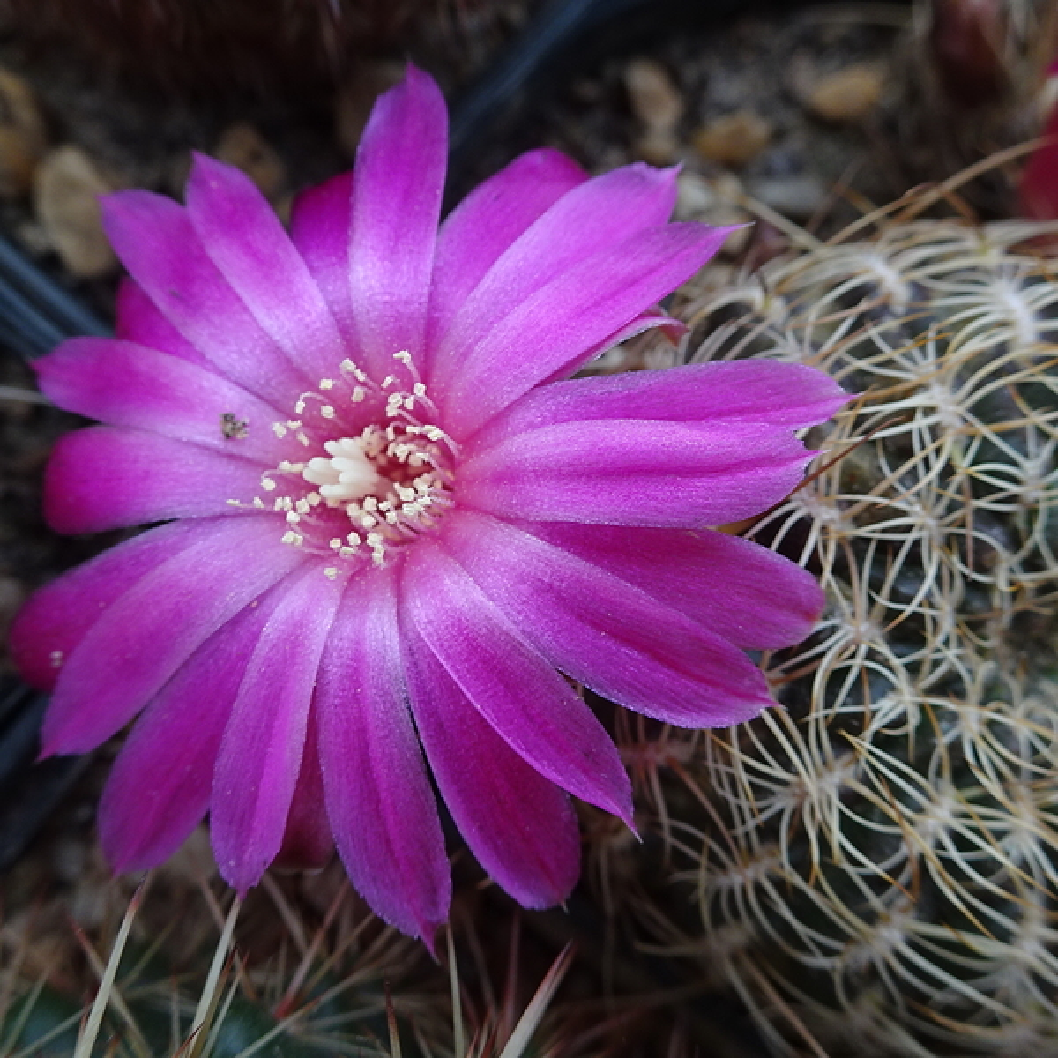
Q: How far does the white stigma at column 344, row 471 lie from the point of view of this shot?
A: 7.7 cm
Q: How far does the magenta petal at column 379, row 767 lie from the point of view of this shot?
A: 7.1 cm
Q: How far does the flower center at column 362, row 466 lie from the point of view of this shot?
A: 7.8 cm
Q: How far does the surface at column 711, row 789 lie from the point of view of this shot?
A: 8.0 cm
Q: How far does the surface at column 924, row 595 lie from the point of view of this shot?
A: 7.6 cm
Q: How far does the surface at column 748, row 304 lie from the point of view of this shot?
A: 8.4 cm
